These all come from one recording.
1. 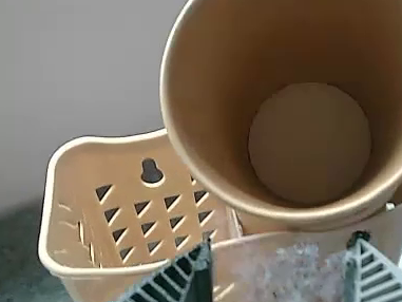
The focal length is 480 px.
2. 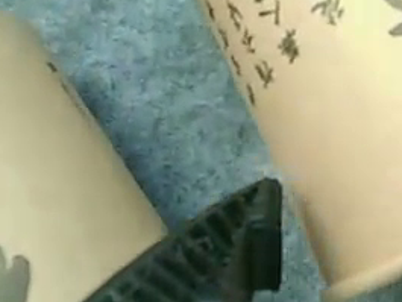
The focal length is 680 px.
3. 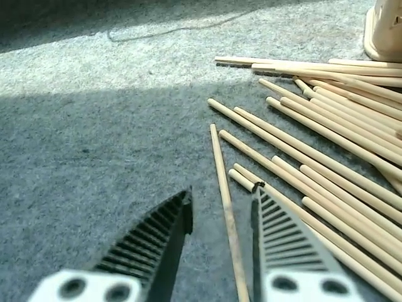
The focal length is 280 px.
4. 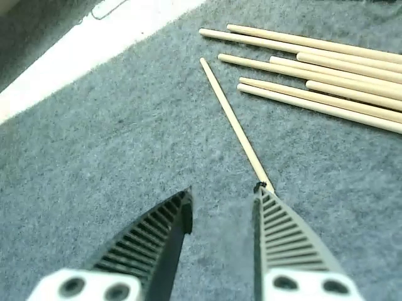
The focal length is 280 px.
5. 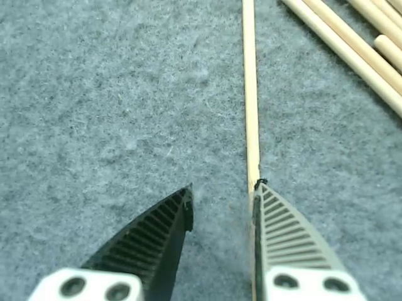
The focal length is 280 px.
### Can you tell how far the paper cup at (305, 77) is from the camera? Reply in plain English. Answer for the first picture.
About 7.8 inches.

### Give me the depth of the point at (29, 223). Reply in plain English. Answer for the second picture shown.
Its depth is about 4.9 inches.

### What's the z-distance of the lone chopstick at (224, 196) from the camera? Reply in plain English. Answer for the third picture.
7.3 inches.

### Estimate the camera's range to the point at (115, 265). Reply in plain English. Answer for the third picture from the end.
3.3 inches, roughly.

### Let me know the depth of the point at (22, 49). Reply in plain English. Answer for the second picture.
About 5.7 inches.

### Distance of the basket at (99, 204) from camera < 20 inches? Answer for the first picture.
yep

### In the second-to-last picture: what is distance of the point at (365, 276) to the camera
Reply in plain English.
It's about 6.2 inches away.

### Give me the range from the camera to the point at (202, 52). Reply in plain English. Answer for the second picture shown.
The depth is 6.9 inches.

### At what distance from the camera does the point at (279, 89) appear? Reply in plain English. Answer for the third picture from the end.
8.3 inches or so.

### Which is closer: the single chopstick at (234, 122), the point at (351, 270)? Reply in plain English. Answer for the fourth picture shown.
The point at (351, 270), it seems.

